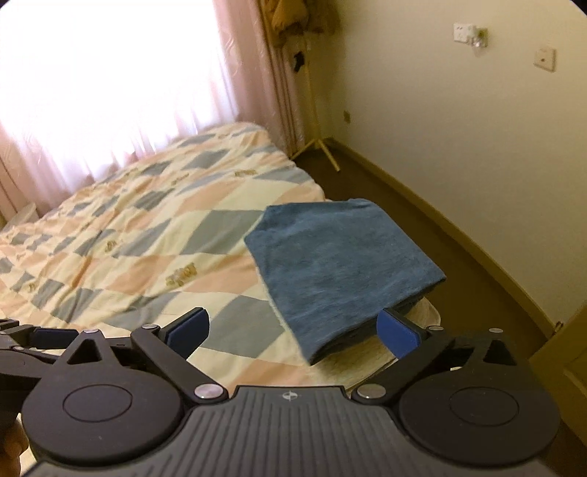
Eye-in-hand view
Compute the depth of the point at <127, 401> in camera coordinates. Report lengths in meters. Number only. 0.047
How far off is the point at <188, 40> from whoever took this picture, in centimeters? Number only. 138.9
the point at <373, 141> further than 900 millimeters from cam Yes.
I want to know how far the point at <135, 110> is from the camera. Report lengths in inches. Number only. 60.7
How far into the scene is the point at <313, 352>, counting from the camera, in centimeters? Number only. 31.2
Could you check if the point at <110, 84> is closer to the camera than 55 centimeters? No.
